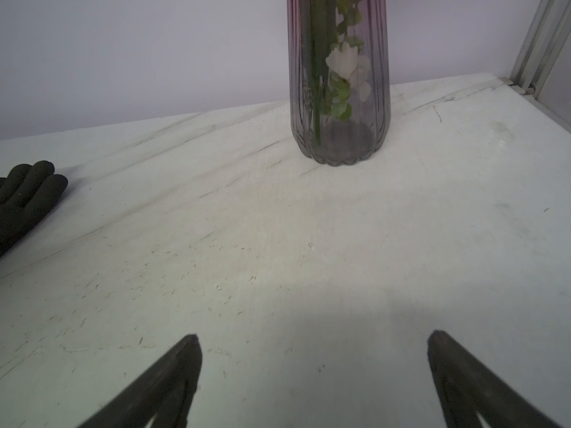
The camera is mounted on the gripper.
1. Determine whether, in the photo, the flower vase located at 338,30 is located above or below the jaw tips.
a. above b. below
a
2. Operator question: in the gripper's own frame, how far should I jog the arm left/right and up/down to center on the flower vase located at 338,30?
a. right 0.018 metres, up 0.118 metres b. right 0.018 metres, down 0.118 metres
a
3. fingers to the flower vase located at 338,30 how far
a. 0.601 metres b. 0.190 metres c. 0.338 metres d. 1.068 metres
b
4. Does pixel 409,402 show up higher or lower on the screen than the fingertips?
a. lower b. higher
a
